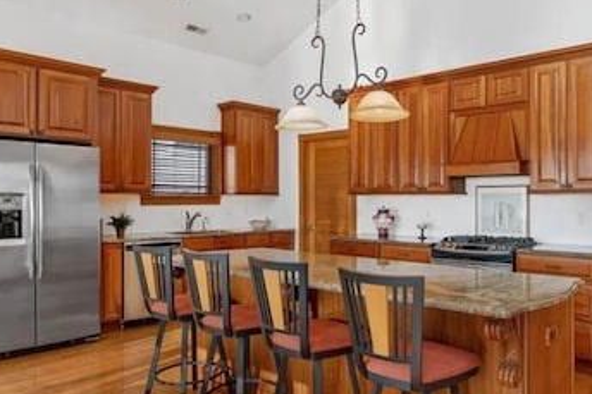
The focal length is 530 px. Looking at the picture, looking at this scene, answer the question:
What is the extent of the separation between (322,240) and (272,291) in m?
4.28

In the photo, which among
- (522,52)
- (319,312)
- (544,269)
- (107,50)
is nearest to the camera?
(319,312)

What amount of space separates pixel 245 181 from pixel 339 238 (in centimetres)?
170

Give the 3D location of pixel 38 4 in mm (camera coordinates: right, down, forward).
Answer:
(-2448, -1858, 5516)

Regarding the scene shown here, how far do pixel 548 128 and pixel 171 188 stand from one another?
14.3 ft

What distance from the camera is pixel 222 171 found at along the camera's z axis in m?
7.05

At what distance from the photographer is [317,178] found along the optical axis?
682cm

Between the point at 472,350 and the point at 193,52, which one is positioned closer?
the point at 472,350

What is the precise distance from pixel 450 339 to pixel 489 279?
359 mm

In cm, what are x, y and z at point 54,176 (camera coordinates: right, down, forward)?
(-209, -17, 495)

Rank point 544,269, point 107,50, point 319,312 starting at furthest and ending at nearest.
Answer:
1. point 107,50
2. point 544,269
3. point 319,312

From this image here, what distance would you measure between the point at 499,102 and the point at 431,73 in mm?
937

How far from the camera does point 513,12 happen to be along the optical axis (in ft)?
15.7

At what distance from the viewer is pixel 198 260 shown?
9.63 ft

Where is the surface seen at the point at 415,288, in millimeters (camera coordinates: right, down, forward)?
(429, 324, 1834)

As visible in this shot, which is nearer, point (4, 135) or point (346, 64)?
point (4, 135)

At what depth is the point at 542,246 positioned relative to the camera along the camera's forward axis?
4.27 meters

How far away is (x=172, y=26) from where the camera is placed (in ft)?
20.6

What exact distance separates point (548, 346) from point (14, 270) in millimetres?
4294

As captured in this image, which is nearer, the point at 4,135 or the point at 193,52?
the point at 4,135

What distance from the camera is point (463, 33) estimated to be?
518 centimetres

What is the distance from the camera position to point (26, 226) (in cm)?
482

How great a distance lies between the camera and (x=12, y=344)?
15.5 ft
